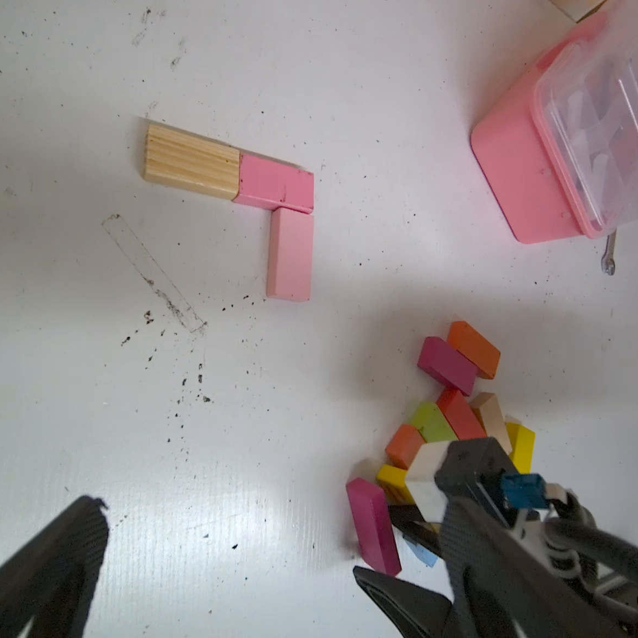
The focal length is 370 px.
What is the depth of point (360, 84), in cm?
32.3
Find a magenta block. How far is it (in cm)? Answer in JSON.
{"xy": [443, 361], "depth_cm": 32.6}
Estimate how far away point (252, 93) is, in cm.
27.3
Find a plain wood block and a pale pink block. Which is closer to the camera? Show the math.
Plain wood block: at (192, 163), depth: about 23.4 cm
Pale pink block: at (290, 257), depth: about 26.1 cm
Compare the depths: 23.4 < 26.1
Closer to the camera: plain wood block
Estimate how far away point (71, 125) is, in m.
0.216
